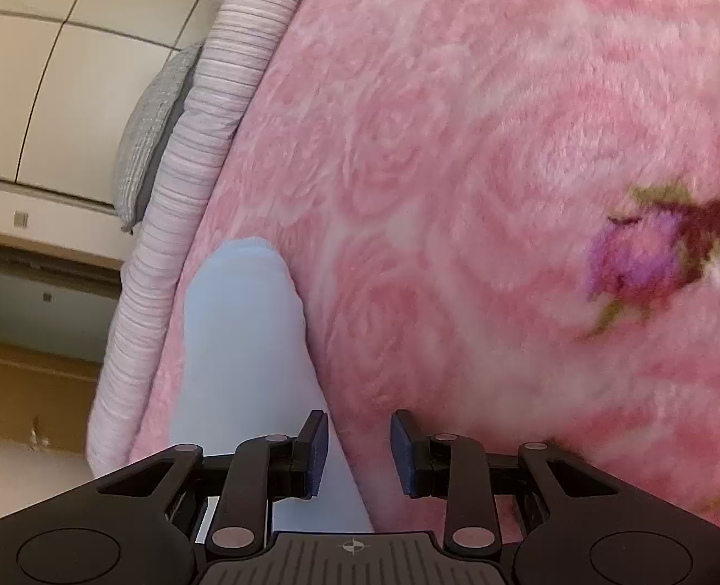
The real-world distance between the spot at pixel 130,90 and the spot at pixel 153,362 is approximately 1497 millimetres.
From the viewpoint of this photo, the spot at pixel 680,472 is 70 millimetres away.
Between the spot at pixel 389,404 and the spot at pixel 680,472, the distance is 122 millimetres.
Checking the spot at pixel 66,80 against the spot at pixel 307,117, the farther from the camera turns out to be the spot at pixel 66,80.
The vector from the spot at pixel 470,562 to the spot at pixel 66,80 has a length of 2187 millimetres.
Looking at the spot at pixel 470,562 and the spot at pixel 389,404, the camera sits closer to the spot at pixel 470,562.
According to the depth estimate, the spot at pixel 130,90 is 1545 millimetres from the camera.
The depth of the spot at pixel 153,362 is 772 millimetres.
